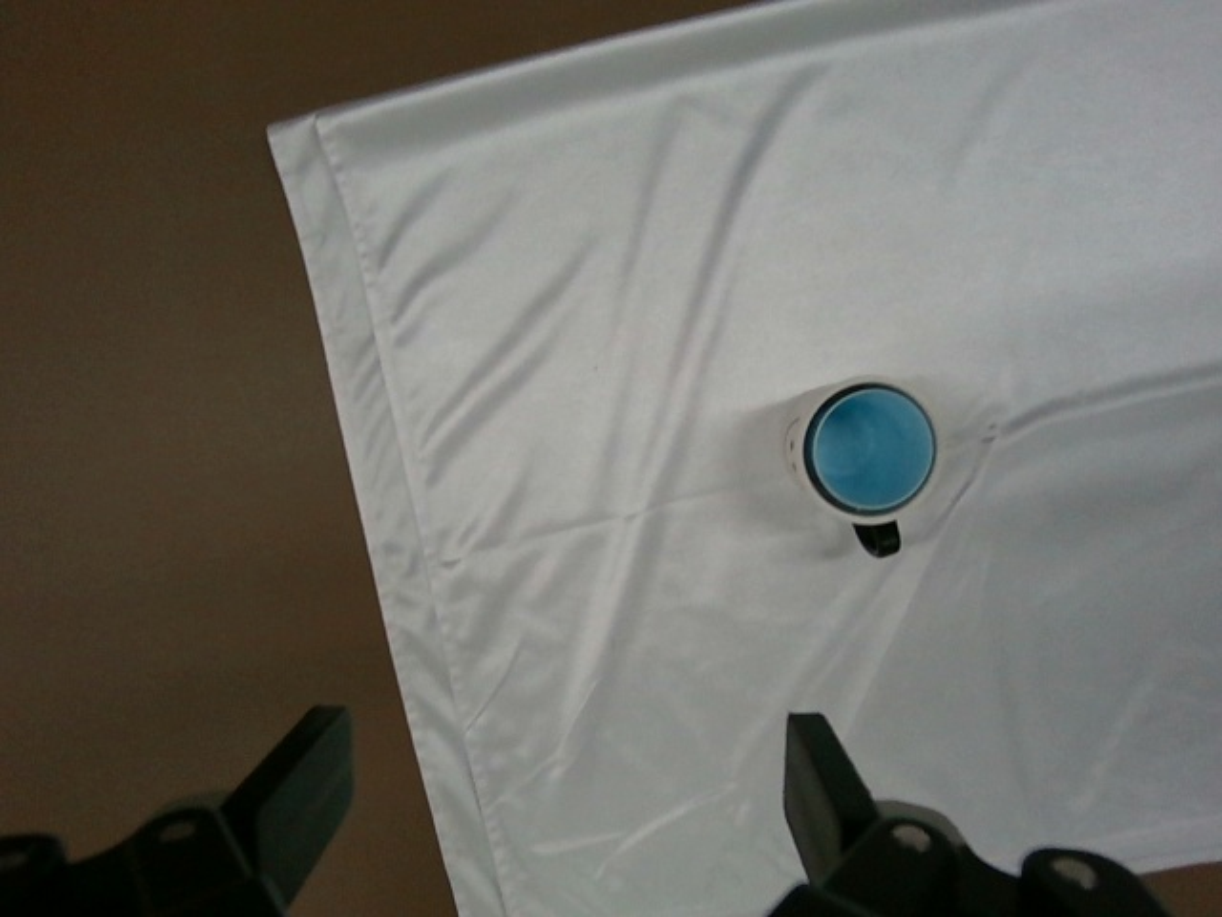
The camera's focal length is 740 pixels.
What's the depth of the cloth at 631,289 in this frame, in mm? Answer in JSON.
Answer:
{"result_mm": 553}
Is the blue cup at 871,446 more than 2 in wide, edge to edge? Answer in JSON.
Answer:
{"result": true}
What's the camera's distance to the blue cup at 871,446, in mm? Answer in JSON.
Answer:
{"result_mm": 494}
